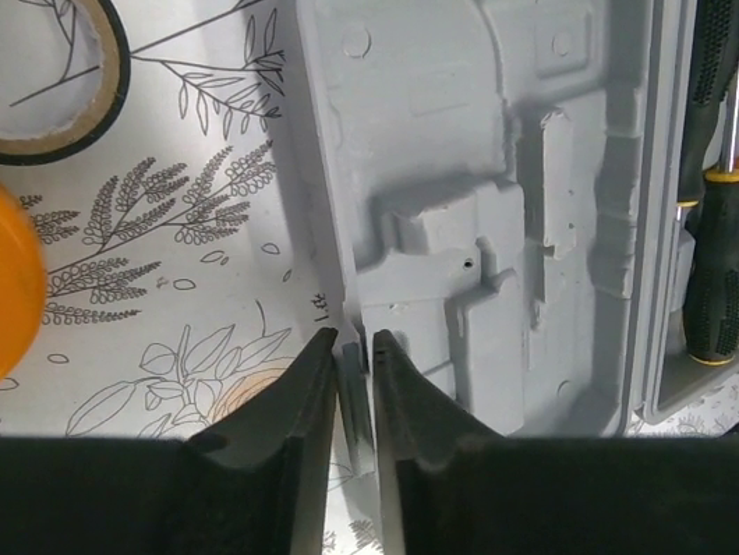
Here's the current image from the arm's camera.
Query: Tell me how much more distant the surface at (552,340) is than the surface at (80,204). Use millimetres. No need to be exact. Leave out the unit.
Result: 91
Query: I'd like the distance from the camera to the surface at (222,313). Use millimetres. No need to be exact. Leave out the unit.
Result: 148
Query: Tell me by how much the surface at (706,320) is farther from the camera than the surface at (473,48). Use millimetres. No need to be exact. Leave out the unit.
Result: 74
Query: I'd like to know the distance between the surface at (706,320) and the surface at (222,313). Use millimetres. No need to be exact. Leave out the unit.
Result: 198
